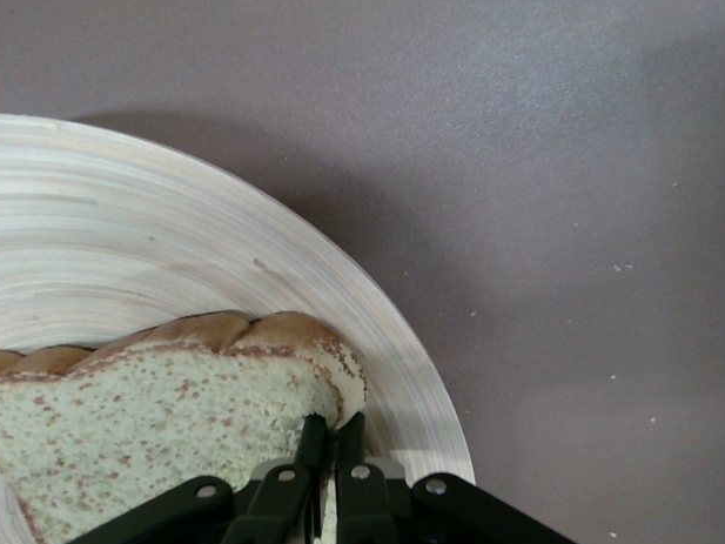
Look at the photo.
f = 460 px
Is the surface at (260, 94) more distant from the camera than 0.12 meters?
yes

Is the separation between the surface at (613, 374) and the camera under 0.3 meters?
yes

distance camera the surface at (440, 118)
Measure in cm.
The surface at (440, 118) sits about 16.8 centimeters away.

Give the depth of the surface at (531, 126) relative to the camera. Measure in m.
Roughly 0.168 meters.

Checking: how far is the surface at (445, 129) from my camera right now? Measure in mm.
Approximately 169 millimeters.

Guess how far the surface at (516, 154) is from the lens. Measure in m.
It's about 0.170 meters away.

